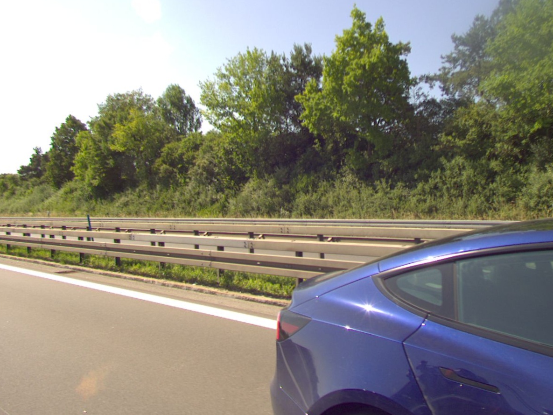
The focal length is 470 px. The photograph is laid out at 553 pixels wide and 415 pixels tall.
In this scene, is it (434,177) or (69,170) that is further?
(69,170)

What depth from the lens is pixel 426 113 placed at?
31009 millimetres

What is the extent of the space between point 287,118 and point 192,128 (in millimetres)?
18025

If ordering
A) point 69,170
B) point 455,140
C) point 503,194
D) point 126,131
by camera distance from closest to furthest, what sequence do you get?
point 503,194
point 455,140
point 126,131
point 69,170

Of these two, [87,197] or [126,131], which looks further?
[87,197]

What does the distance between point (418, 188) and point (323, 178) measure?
8174mm

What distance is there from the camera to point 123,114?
5151 centimetres

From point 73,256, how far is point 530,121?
897 inches

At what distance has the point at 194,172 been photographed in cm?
4096

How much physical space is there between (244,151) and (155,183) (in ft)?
44.2

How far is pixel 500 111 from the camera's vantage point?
25.0 metres

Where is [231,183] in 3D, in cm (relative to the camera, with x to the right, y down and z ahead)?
(-367, -197, 3902)

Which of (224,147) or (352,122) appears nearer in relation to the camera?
(352,122)

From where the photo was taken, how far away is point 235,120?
3717cm

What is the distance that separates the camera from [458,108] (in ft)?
83.3

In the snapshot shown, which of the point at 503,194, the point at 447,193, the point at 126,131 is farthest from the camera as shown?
the point at 126,131

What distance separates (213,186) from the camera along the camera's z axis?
40.3 metres

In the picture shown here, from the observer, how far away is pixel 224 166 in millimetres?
40138

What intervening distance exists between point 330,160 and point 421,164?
816 cm

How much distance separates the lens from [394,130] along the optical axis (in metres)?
32.4

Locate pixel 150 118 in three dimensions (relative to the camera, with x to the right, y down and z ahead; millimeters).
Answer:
(-13236, -9152, 49989)

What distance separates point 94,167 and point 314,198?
34.2m

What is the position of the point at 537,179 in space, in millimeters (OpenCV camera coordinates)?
(12322, -1287, 21339)
